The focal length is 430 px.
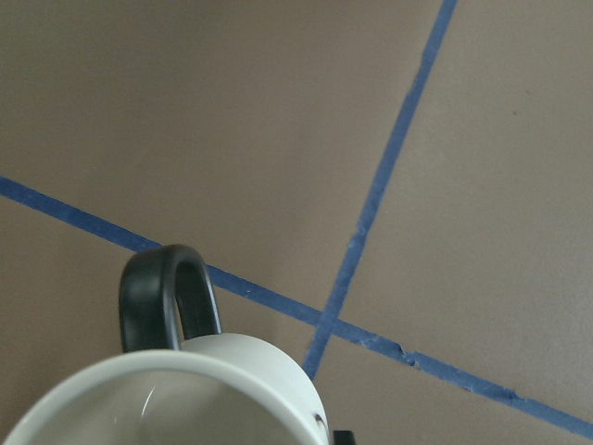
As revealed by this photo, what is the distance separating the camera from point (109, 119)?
0.26 metres

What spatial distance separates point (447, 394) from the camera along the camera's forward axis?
0.27 metres

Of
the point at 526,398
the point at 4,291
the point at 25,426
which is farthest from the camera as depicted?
the point at 526,398

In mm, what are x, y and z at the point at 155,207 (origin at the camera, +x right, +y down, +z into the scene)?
(-84, -11, 257)

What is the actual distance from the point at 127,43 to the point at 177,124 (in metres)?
0.06

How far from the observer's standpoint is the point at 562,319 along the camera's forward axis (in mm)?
284

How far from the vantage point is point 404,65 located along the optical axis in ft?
0.97

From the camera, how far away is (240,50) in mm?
280

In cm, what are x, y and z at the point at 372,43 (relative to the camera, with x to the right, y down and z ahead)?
(5.2, -12.5, 29.6)

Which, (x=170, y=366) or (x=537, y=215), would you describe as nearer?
(x=170, y=366)

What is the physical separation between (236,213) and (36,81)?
0.14 meters

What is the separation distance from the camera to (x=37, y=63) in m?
0.26

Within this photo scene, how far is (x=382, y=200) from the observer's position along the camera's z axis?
27.9 centimetres

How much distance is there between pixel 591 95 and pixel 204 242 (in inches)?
11.78

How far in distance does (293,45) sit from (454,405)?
25.1 centimetres

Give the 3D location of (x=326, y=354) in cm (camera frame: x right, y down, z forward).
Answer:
(1.8, 7.8, 25.8)

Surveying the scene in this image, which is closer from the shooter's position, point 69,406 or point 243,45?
point 69,406

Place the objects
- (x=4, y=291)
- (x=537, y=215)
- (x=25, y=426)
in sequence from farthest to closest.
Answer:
(x=537, y=215) → (x=4, y=291) → (x=25, y=426)

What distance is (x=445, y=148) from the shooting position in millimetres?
291

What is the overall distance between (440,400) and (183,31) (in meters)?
0.28

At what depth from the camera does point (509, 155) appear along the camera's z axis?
29.8cm

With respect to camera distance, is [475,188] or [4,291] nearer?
[4,291]

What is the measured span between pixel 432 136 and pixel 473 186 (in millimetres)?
44
